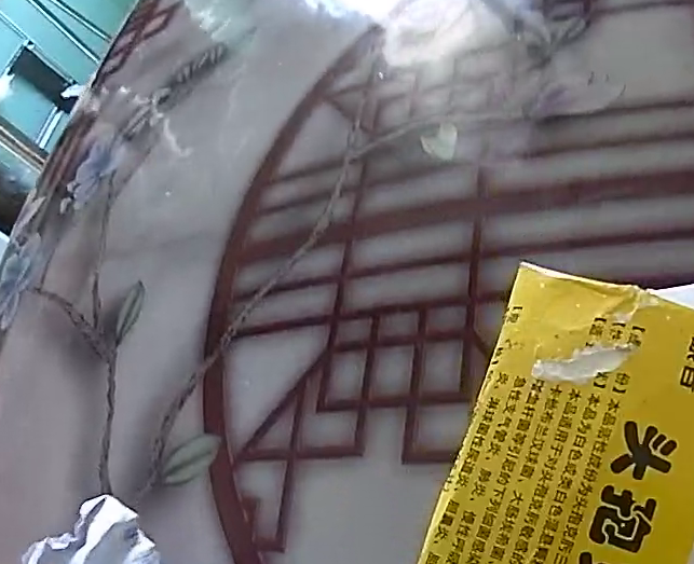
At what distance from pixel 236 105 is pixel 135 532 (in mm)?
235

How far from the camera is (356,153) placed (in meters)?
0.270

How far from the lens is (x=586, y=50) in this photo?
24.2 cm

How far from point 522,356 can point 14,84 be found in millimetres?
2182

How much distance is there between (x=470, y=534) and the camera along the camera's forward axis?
3.43 inches

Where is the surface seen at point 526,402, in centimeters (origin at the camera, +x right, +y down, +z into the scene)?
(2.6, 1.7, 9.2)

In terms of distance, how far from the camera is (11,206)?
1874 mm

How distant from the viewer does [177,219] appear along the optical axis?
0.314 m

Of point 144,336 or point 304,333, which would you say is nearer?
point 304,333

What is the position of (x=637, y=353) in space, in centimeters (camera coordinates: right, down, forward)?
(4.1, 0.9, 8.8)

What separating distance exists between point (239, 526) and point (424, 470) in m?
0.067

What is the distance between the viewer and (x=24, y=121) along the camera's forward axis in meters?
1.884

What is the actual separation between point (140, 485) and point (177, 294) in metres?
0.083

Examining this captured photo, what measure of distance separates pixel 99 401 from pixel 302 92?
16.9 cm

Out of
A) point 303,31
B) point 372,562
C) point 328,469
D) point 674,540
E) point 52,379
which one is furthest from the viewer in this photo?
point 303,31

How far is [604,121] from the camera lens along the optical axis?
0.713 ft

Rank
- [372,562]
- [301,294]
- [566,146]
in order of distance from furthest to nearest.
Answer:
[301,294], [566,146], [372,562]

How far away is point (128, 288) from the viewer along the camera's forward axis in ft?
1.009

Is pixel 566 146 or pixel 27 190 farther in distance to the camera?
pixel 27 190

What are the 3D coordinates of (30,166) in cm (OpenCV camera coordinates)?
(-90.5, -38.0, 175.6)

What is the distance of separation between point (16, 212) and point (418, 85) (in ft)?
6.345

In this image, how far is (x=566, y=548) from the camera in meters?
0.080
